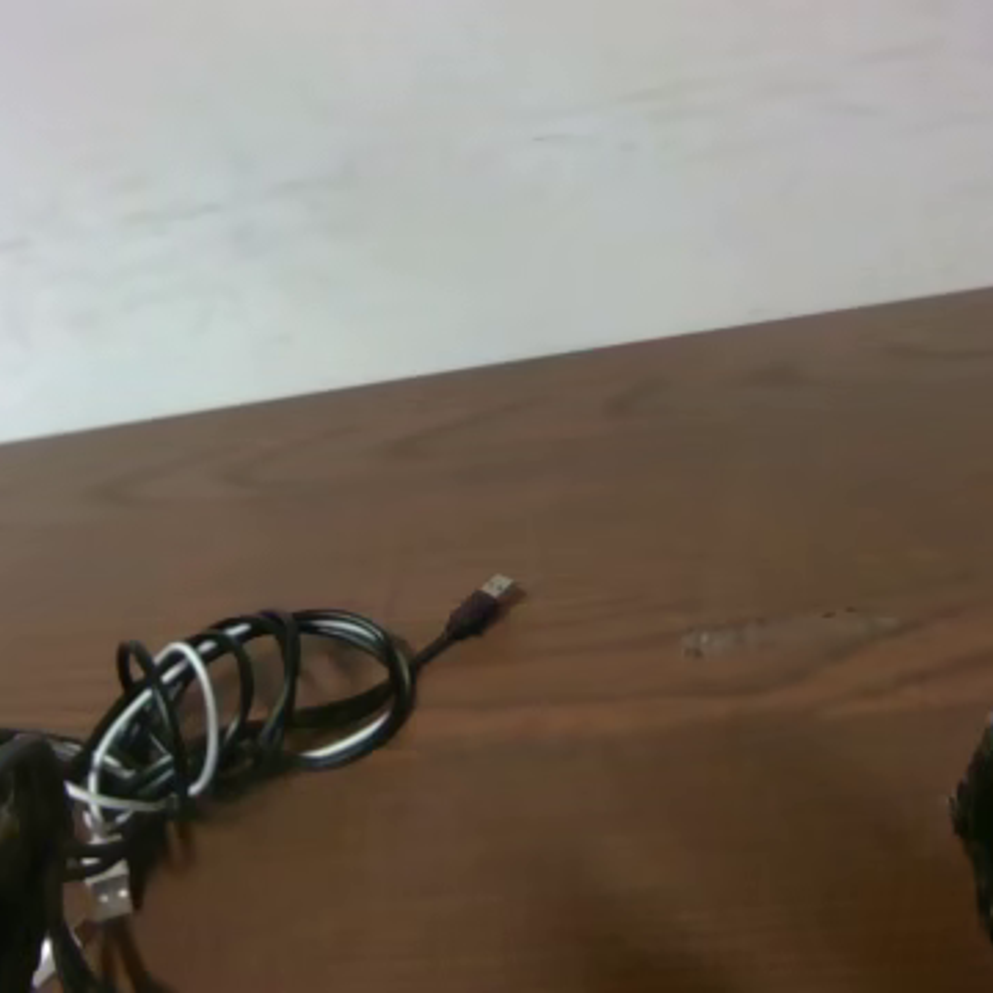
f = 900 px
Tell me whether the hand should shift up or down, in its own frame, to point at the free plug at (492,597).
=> Down.
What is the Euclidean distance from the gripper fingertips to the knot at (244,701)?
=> About 274 mm.
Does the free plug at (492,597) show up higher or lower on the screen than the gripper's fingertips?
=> Higher.
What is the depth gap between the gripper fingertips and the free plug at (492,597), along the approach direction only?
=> About 268 mm.
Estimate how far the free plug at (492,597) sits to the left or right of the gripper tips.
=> 4 mm to the left.
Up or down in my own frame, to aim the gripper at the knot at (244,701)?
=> Down.
